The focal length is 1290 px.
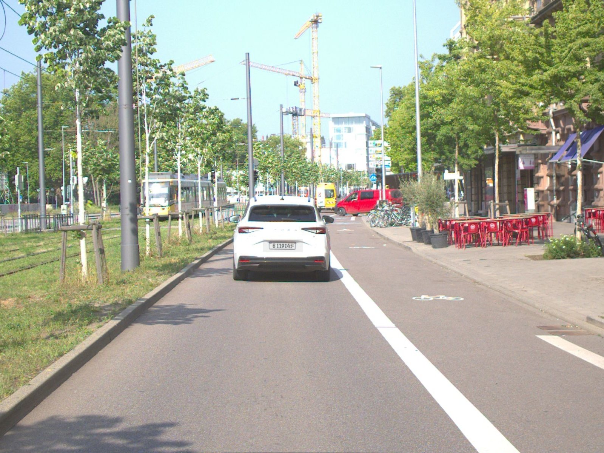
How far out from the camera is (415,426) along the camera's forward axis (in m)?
8.78

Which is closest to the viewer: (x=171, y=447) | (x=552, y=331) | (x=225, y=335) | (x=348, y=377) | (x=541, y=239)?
(x=171, y=447)

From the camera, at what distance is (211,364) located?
11853 millimetres

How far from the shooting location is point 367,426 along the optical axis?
8.81m

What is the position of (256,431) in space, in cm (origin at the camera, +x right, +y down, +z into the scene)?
(-30, 134, 849)

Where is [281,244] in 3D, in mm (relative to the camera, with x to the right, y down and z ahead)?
(-373, 318, 23144)

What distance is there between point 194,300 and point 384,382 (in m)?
8.58

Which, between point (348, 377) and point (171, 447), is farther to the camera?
point (348, 377)

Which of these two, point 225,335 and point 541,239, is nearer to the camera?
point 225,335

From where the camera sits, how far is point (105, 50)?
66.5 feet

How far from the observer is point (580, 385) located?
10.8 m

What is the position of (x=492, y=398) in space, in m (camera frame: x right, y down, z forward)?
(1.47, 1.32, 10.02)

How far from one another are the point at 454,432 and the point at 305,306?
9886mm

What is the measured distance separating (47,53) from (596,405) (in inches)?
532

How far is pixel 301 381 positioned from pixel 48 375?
213cm

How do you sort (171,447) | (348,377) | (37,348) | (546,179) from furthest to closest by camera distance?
(546,179) > (37,348) > (348,377) > (171,447)

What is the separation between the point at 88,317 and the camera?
51.0 ft

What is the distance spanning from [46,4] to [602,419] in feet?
45.3

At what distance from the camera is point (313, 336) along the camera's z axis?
572 inches

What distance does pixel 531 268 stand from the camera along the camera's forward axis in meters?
26.1

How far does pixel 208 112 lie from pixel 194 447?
4284 centimetres

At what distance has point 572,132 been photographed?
53.6 metres

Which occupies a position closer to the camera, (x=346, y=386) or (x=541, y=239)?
(x=346, y=386)
